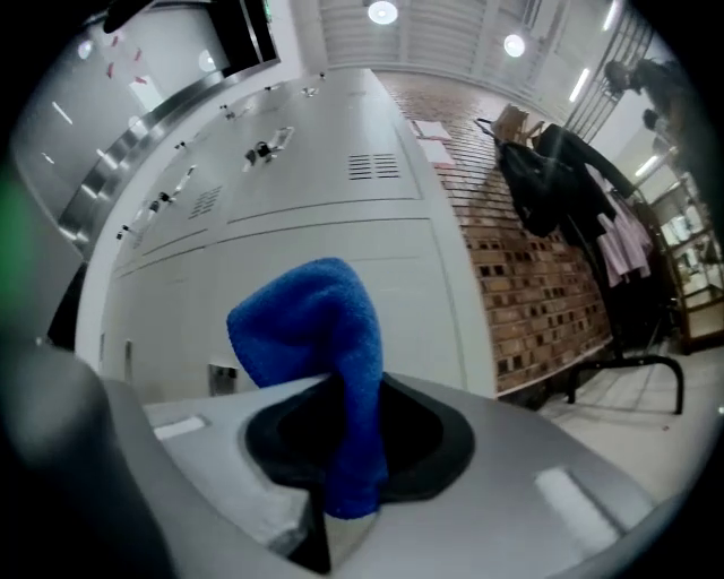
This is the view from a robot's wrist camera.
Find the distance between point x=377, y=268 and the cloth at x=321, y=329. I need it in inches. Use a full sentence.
The distance separating point x=377, y=268 and the cloth at x=321, y=329 is roughly 3.1 inches.
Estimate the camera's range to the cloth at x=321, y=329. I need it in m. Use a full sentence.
Measured from the camera, the cloth at x=321, y=329 is 0.102 meters away.
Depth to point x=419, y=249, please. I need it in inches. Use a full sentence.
The range from the camera to point x=419, y=249 is 6.3 inches.
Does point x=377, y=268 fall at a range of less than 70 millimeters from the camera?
nope
